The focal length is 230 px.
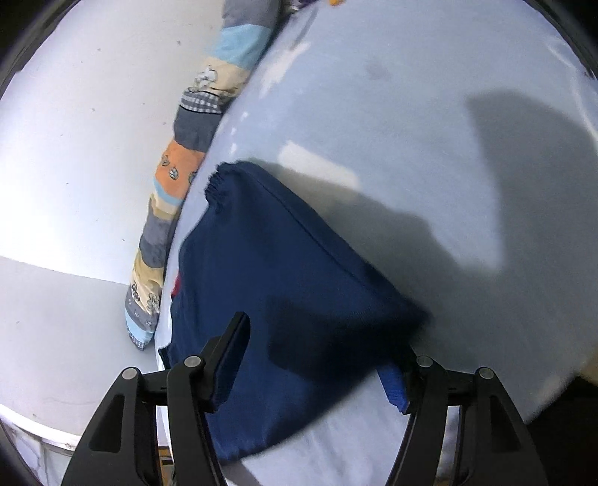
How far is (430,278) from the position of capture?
0.283ft

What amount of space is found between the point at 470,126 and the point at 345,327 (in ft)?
0.36

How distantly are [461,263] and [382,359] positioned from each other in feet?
0.16

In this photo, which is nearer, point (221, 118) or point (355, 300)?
point (355, 300)

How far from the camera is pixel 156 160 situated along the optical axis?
90.9 centimetres

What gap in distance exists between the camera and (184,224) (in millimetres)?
588

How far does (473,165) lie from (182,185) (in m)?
0.70

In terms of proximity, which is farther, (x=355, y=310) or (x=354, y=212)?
(x=354, y=212)

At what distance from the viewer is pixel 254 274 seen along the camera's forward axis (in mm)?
158

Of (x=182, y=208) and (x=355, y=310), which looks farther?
(x=182, y=208)

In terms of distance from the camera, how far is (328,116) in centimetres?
14.4

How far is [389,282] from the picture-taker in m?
0.10

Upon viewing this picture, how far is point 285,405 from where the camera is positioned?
12.5 cm

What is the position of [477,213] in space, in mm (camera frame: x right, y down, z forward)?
(67, -16, 69)

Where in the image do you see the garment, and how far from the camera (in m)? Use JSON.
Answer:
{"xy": [284, 284], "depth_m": 0.135}

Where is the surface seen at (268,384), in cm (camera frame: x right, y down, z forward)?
(-2.3, 8.6, 13.8)

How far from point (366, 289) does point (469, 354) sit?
5.5cm

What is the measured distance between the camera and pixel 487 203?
0.07 m
